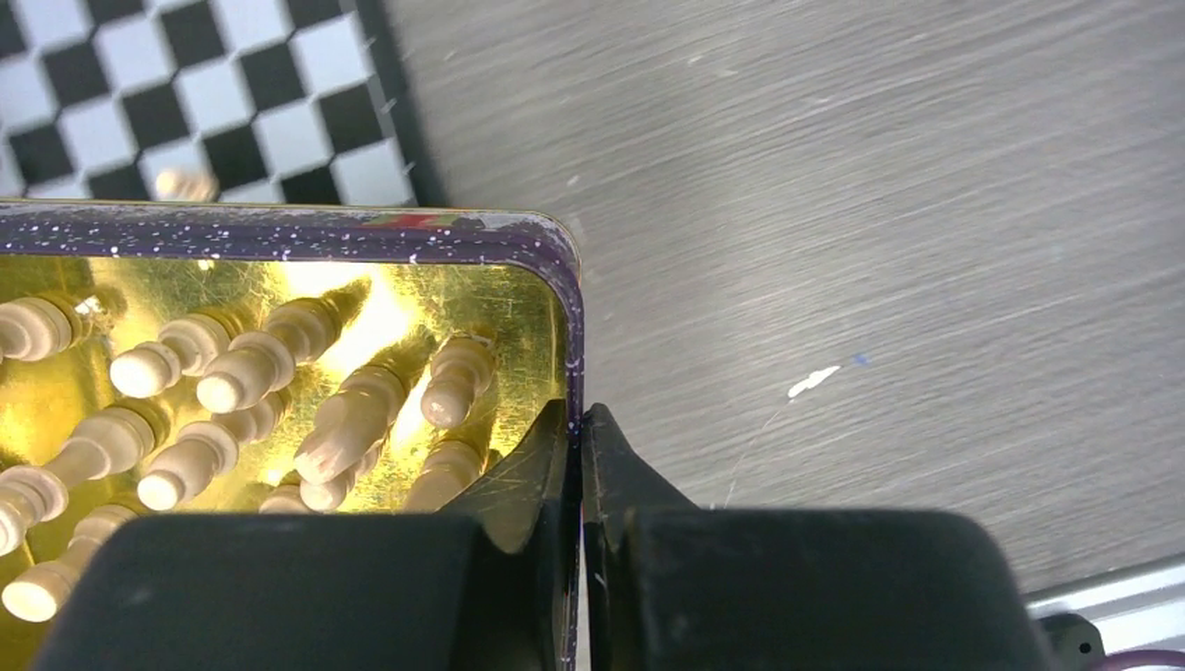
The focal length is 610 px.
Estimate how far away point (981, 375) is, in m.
0.32
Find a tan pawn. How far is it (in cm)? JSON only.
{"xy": [463, 362], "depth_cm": 15.6}
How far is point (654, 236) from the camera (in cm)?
31.9
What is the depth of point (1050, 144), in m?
0.31
